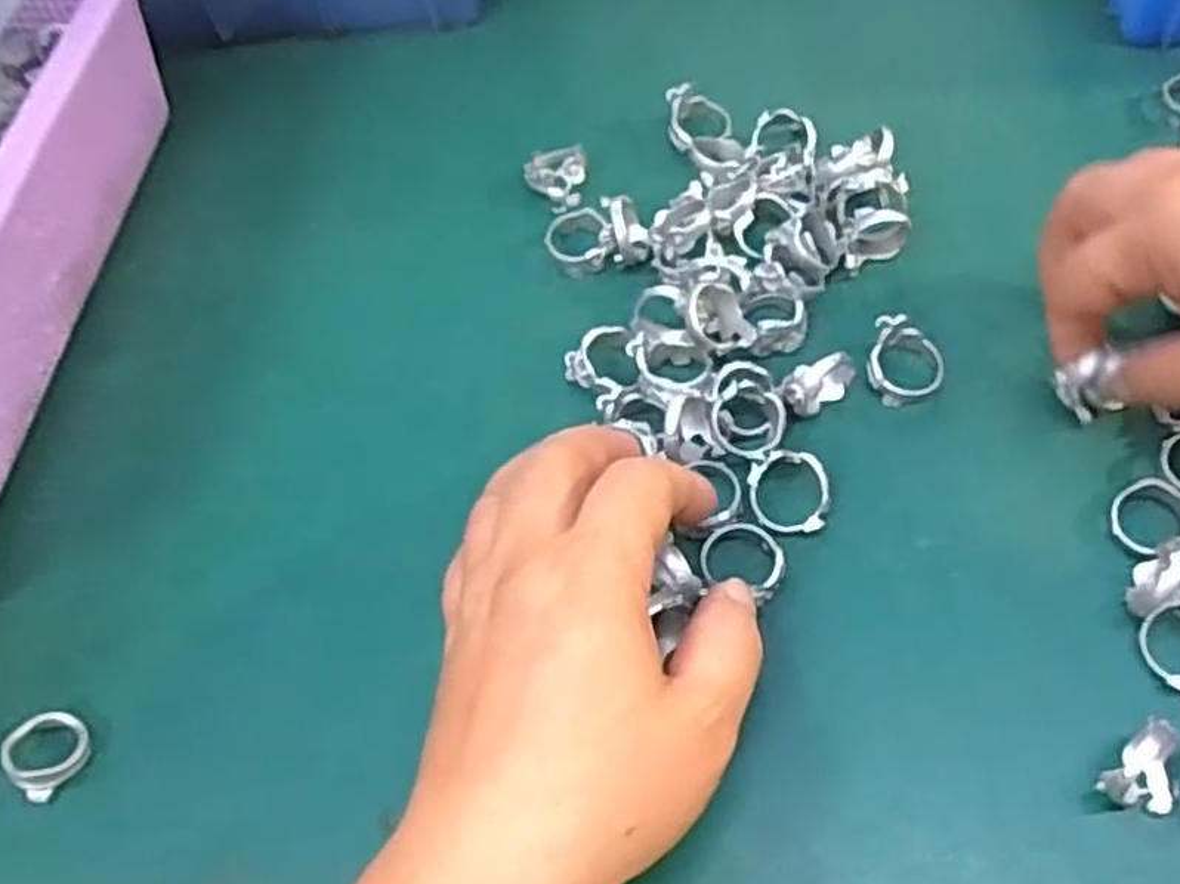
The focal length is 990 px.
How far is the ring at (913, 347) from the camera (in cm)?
33.8
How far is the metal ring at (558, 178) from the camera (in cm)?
39.3
